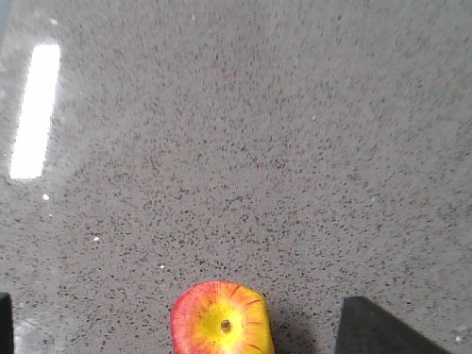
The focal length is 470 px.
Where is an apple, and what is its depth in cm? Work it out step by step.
Pixel: (223, 338)
Edge pixels: (172, 346), (270, 332)
Apparent size = sqrt((270 - 172)^2 + (346 - 332)^2) = 99 px
Real size: about 6.0 cm
Depth = focal length * real size / apparent size = 470 * 6.0 / 99 = 28.5 cm
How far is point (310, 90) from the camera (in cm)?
47.0
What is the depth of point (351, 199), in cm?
40.0
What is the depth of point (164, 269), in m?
0.38
